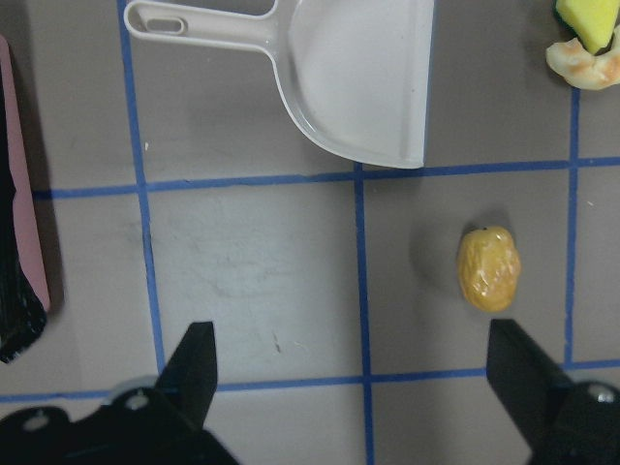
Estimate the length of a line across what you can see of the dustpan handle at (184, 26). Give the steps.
Actual size ≈ 15.0 cm
Endpoints: (126, 26), (275, 26)
Apparent size = 275 - 126 = 149 px
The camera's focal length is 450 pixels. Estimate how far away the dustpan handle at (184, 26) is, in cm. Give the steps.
Depth = focal length * actual size / apparent size = 450 * 15.0 / 149 = 45.3 cm
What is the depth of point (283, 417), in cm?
51.0
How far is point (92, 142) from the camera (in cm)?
49.5
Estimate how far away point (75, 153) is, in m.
0.496
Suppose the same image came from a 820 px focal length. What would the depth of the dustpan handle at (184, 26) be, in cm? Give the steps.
Depth = focal length * actual size / apparent size = 820 * 15.0 / 149 = 82.6 cm
